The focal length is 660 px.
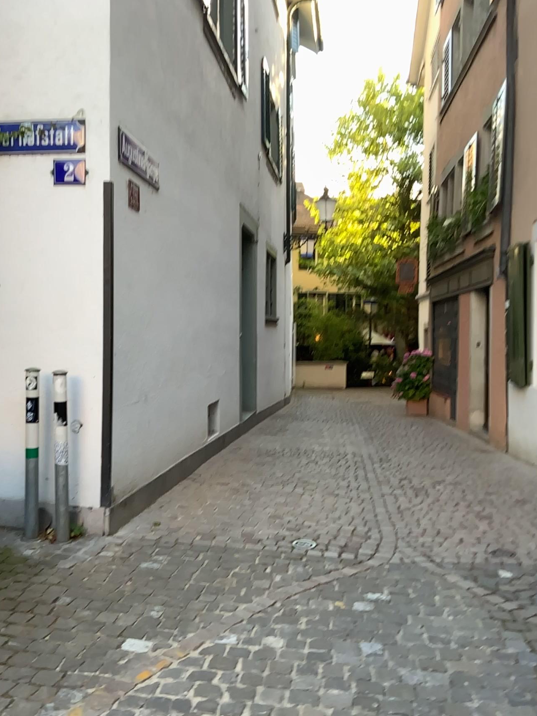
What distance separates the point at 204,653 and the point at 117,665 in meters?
0.34

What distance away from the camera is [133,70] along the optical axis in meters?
4.42

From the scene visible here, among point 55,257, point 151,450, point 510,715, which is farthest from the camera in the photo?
point 151,450

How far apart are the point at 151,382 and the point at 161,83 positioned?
7.33 ft

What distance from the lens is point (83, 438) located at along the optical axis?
409cm

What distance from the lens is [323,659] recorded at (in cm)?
263

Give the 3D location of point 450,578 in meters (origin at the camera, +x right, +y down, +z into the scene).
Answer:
(0.98, 1.18, 3.57)

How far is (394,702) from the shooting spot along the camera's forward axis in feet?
7.65

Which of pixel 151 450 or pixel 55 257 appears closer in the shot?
pixel 55 257

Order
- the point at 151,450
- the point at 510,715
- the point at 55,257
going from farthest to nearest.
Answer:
the point at 151,450 > the point at 55,257 > the point at 510,715

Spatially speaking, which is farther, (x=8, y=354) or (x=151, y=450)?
(x=151, y=450)

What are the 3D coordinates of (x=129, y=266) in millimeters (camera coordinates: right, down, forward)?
(-944, -620, 4515)

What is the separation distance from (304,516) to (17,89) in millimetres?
3398

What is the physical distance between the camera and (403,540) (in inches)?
166

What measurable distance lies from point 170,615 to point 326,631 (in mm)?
704

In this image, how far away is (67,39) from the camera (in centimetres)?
407

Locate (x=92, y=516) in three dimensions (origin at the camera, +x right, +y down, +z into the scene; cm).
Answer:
(-107, 97, 407)

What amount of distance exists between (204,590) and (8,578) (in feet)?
3.27

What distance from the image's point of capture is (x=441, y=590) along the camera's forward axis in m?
3.39

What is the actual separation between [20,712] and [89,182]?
2.92 metres

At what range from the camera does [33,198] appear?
163 inches

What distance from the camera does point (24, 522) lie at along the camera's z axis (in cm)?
412
